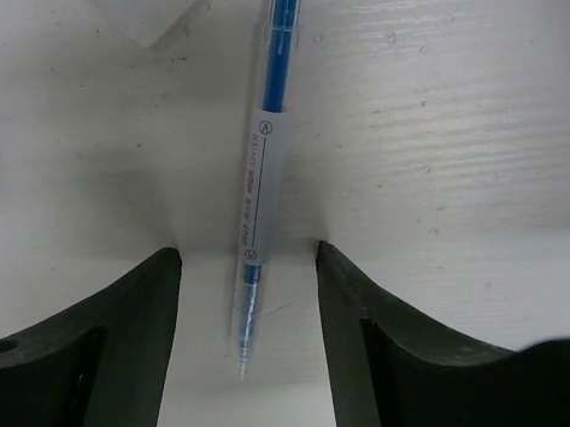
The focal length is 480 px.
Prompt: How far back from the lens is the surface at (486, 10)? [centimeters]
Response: Estimated at 11.3 centimeters.

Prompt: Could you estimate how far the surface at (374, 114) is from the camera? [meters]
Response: 0.127 meters from the camera.

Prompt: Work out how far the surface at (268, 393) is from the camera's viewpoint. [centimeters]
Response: It's about 18.7 centimeters away.

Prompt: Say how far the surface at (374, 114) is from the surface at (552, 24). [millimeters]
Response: About 47 millimeters.

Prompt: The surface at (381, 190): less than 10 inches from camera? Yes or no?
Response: Yes.

